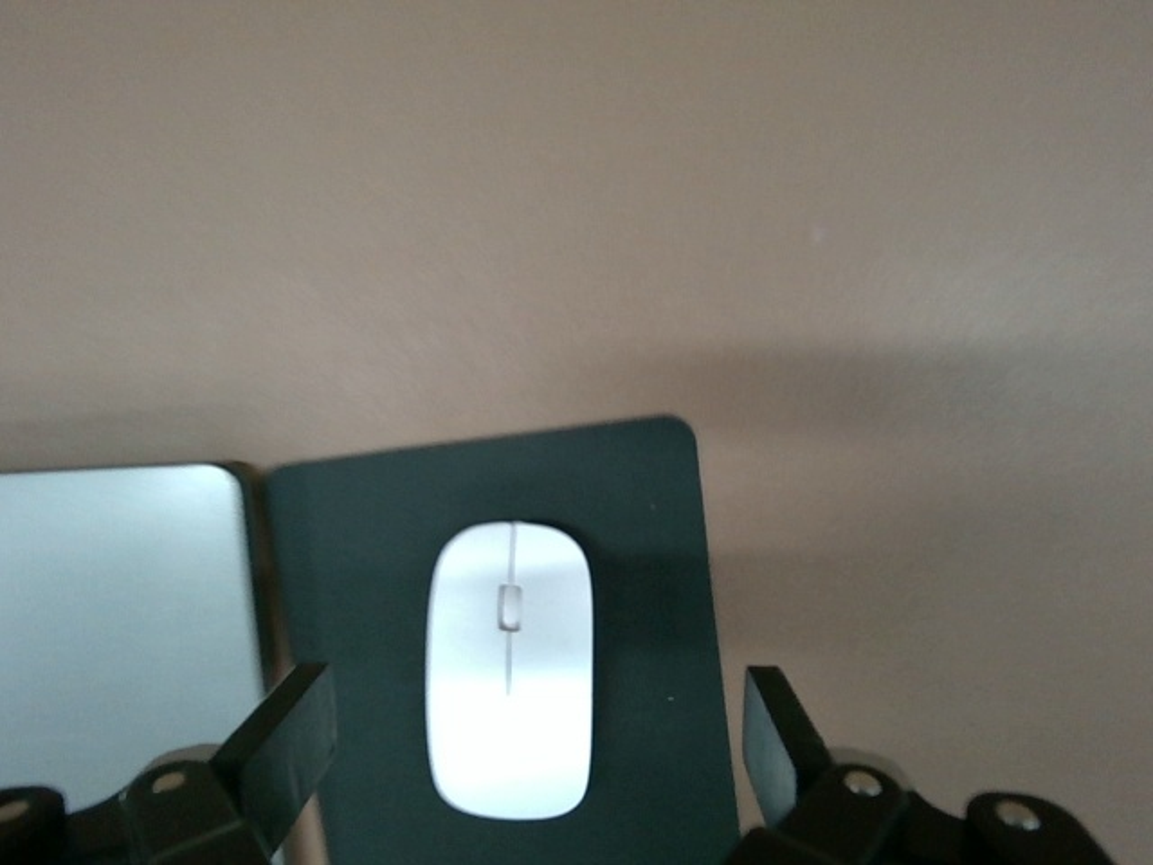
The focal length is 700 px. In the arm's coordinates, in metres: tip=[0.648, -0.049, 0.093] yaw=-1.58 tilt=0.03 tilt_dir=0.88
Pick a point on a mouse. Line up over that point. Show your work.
Mouse: pixel (510, 595)
Where the gripper would land: (559, 600)
Gap right in the picture ≈ -0.017 m
Gap up in the picture ≈ 0.003 m
Picture right, in the arm's axes = (cos(yaw), sin(yaw)) = (cos(-1.58), sin(-1.58)) = (-0.009, -1.000)
Picture up, in the arm's axes = (-sin(yaw), cos(yaw)) = (1.000, -0.009)
Move = gap right × picture right + gap up × picture up = -0.017 × (-0.009, -1.000) + 0.003 × (1.000, -0.009) = (0.003, 0.017) m
Target = tip + move = (0.648, -0.049) + (0.003, 0.017) = (0.651, -0.032) m
Length of the move = √(0.003² + 0.017²) = 0.017 m
Already lined up (within 0.02 m)? 0.017 < 0.02, so yes
